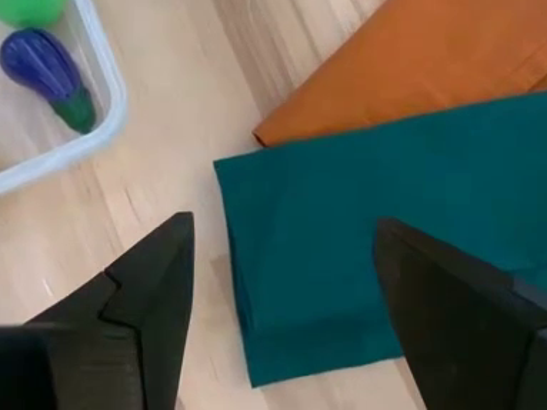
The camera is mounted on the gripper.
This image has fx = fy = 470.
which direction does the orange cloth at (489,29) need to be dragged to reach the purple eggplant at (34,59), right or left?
left
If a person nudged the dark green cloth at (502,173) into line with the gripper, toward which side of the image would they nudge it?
left
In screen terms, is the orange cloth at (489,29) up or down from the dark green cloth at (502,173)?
up
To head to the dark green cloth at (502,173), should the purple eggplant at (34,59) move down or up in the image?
down
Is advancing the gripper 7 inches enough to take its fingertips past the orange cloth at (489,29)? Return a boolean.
false
